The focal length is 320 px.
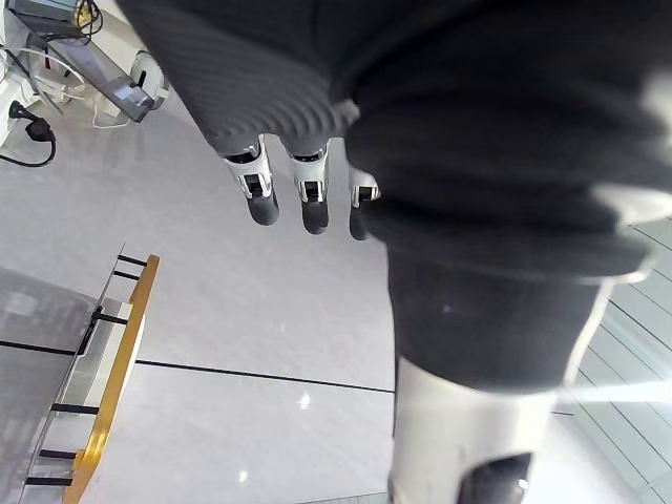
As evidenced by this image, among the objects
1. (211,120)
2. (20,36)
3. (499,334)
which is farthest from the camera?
(20,36)

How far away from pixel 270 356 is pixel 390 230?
29.36 inches

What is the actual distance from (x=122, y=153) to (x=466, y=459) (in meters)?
1.014

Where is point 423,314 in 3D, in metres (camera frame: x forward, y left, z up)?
(0.065, -0.016, -0.011)

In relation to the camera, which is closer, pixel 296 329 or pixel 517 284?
pixel 517 284

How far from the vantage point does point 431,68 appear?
47mm

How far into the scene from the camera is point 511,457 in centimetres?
6.1

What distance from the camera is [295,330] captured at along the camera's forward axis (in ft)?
2.751

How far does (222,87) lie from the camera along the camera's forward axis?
0.066 m

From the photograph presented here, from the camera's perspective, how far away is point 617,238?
53 mm

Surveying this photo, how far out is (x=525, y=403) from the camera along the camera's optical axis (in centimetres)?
6.0

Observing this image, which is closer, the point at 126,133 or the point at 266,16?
the point at 266,16

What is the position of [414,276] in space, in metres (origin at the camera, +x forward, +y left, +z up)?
(0.065, -0.014, -0.003)

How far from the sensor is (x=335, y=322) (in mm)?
950

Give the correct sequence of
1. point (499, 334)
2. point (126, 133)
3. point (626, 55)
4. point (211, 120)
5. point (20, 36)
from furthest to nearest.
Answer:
point (126, 133) > point (20, 36) > point (211, 120) > point (499, 334) > point (626, 55)

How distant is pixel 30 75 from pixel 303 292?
811 mm

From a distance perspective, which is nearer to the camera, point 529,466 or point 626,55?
point 626,55

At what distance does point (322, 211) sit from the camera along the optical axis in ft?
0.570

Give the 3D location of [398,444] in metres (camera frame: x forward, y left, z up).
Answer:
(0.076, -0.013, -0.043)

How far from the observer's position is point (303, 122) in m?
0.078

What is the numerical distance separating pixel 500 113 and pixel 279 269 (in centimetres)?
92.1

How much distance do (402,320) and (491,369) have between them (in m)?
0.019
